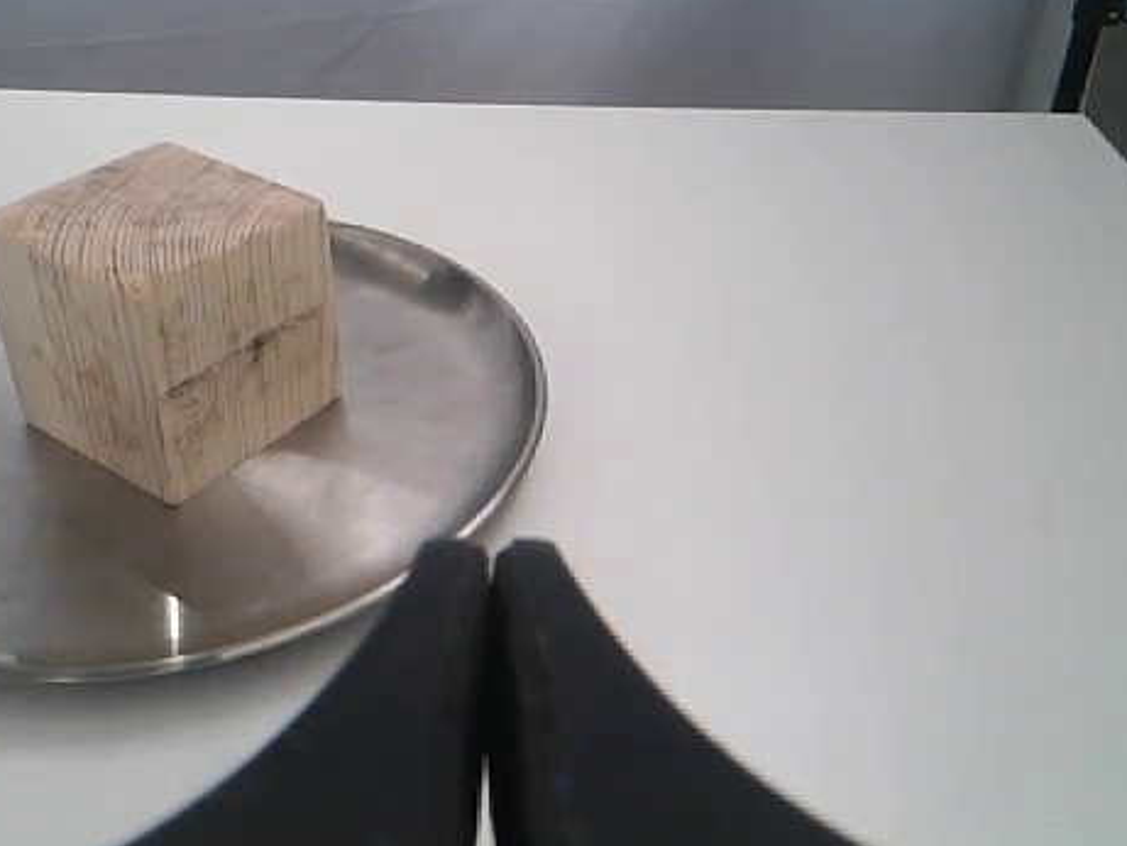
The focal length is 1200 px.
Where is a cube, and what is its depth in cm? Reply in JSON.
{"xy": [165, 289], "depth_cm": 35.7}
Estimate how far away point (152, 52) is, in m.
1.161
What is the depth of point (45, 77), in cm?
117.6
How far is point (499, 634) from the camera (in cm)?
9.7
